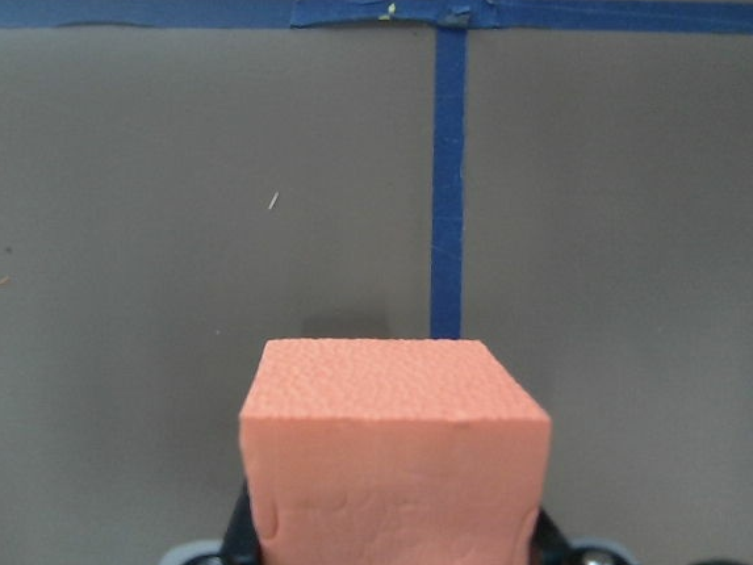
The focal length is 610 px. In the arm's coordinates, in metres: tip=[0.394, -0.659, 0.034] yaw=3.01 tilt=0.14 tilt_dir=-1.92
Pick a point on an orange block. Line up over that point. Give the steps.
Orange block: pixel (394, 453)
Spot straight below the gripper: (380, 504)
Error right in the picture ≈ 0.000 m
Error up in the picture ≈ 0.024 m
Picture right, in the arm's axes = (cos(yaw), sin(yaw)) = (cos(3.01), sin(3.01)) = (-0.991, 0.131)
Picture up, in the arm's axes = (-sin(yaw), cos(yaw)) = (-0.131, -0.991)
Move = error right · picture right + error up · picture up = 0.000 · (-0.991, 0.131) + 0.024 · (-0.131, -0.991) = (-0.003, -0.024) m
Goal = tip + move = (0.394, -0.659) + (-0.003, -0.024) = (0.391, -0.683) m
Length of the move = √((-0.003)² + (-0.024)²) = 0.024 m
Lined up already (within 0.02 m)? 0.024 ≥ 0.02, so no
